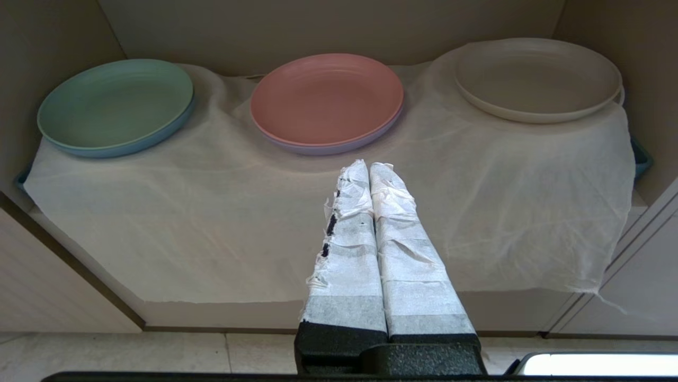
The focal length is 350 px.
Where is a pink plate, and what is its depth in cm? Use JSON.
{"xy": [327, 99], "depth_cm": 47.3}
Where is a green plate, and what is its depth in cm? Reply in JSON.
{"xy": [115, 103], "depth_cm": 48.1}
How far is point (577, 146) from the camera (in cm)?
38.6
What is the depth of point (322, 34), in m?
0.604
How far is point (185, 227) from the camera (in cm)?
42.5
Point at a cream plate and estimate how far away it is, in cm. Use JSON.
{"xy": [535, 77], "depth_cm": 48.4}
